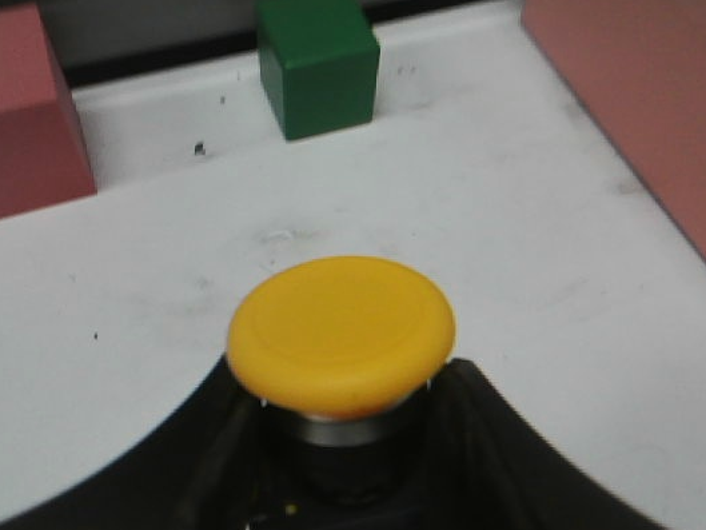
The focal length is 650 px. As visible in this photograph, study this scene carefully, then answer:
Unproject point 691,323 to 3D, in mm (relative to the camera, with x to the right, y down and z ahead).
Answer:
(151, 26, 293)

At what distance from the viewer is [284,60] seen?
0.988 feet

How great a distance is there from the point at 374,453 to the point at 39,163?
24.1 centimetres

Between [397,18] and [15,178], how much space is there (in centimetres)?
23.6

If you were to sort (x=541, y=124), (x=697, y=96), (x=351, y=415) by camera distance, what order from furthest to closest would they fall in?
(x=541, y=124)
(x=697, y=96)
(x=351, y=415)

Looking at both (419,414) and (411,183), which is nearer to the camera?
(419,414)

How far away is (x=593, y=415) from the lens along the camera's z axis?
268 millimetres

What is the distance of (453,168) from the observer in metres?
0.337

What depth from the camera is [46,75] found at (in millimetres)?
269

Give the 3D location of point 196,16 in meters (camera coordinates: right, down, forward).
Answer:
(-0.081, -0.129, 0.341)

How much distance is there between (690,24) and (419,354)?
24.1cm

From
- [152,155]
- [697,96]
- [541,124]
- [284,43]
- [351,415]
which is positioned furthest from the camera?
[541,124]

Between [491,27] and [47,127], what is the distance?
259 millimetres

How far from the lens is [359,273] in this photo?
0.387 feet

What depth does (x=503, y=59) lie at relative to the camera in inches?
15.03

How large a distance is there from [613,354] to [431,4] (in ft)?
0.788

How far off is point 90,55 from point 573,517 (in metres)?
0.341

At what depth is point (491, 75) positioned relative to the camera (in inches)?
14.76

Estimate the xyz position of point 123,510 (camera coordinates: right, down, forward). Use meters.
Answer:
(-0.024, 0.026, 0.069)

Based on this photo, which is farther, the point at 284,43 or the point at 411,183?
the point at 411,183

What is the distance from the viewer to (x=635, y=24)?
300 millimetres

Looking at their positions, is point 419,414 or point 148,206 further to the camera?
point 148,206

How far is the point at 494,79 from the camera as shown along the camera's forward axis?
0.373 m
